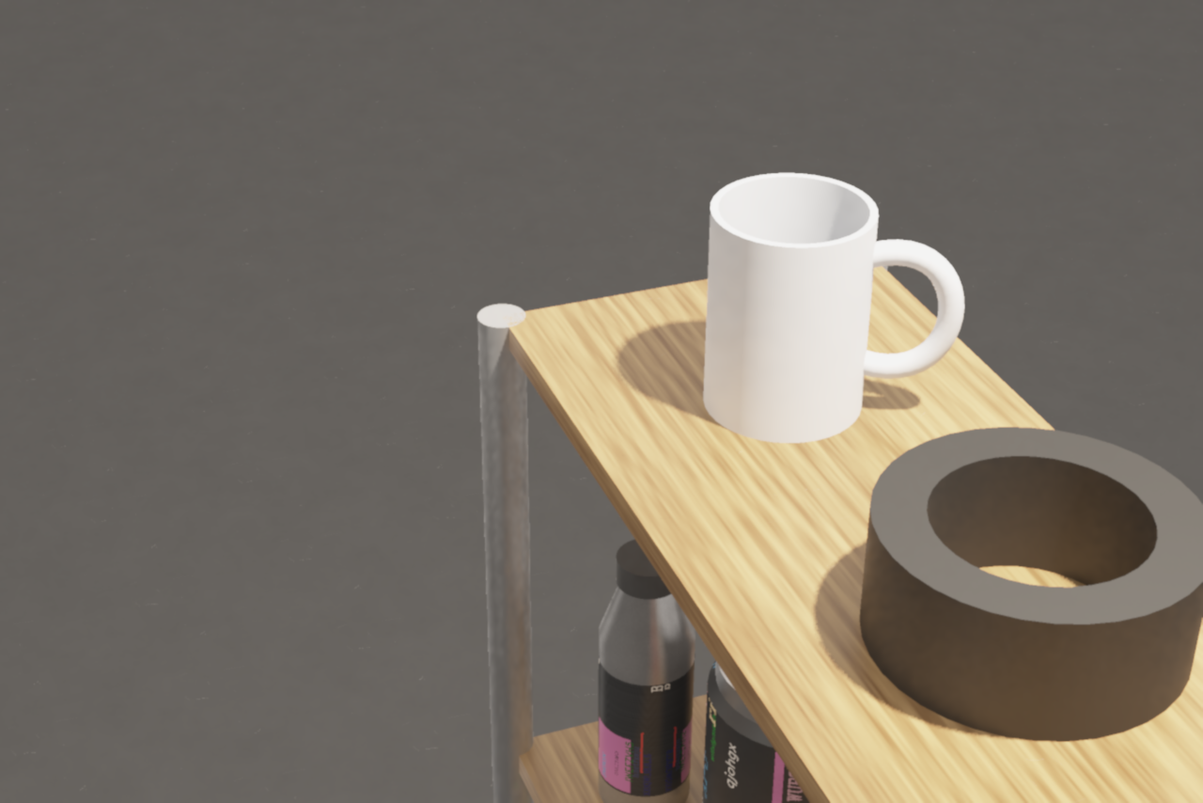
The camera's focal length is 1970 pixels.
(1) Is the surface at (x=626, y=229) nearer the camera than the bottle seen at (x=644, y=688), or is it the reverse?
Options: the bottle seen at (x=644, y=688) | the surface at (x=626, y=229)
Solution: the bottle seen at (x=644, y=688)
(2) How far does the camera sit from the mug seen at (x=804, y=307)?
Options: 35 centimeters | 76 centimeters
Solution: 76 centimeters
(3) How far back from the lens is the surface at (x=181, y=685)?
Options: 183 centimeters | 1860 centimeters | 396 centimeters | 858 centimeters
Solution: 183 centimeters
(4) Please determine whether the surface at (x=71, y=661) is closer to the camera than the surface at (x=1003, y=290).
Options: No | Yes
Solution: Yes
